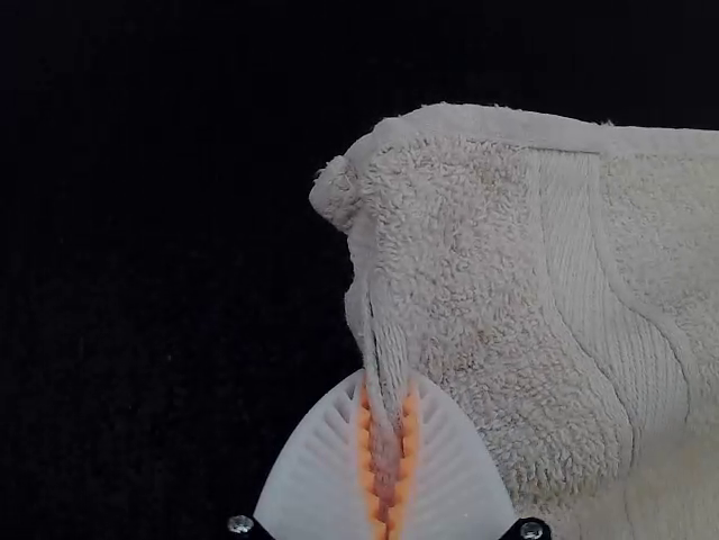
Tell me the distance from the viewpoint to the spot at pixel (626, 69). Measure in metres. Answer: 0.290 metres
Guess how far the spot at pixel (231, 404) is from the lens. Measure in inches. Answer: 6.5 inches
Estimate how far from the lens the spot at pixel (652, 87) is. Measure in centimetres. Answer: 28.6 centimetres
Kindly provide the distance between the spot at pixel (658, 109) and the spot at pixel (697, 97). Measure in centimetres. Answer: 4.3 centimetres
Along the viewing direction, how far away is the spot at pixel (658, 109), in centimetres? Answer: 27.6 centimetres
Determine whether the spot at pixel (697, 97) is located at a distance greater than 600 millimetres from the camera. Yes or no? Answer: no
